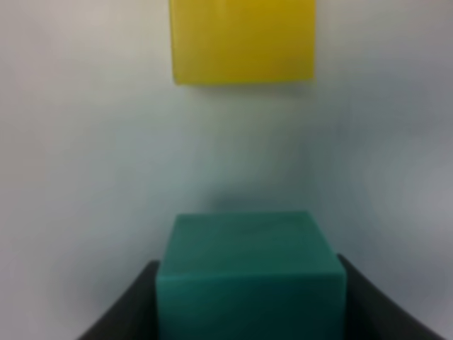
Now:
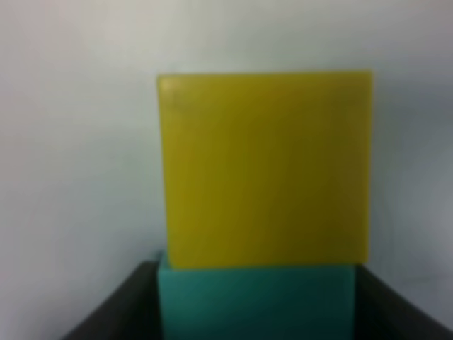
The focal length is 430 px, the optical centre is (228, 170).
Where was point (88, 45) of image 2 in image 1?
out of view
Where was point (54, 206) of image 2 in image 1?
[81, 81]
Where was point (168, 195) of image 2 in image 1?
[178, 45]
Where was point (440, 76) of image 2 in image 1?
out of view
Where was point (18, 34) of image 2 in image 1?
out of view
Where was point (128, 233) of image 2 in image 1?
[140, 105]
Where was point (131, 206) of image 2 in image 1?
[142, 82]
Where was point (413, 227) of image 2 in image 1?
[358, 100]
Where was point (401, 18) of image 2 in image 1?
out of view
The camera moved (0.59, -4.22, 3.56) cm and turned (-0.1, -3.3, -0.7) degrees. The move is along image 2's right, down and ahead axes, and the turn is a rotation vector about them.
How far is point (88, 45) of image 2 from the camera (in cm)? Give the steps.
Match in image 1: out of view, so can't triangulate
Depth by eye ≈ 11.1 cm
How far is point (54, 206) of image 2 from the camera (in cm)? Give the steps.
Match in image 1: (81, 81)
Lens distortion: small
With the camera's turn undone = (81, 81) rotated by (0.1, 3.3, 0.7) degrees = (109, 80)
Disparity in y = 80 - 206 = -126 px
Pixels from centre = 80 - 170 = -90 px
Depth = (focal length × move down - pixels from centre × move ahead) / disparity = (430 × (-4.22) - (-90) × 3.56) / (-126) = (-1814.6 - (-320.4)) / (-126) = -1494.2 / (-126) = 11.9 cm
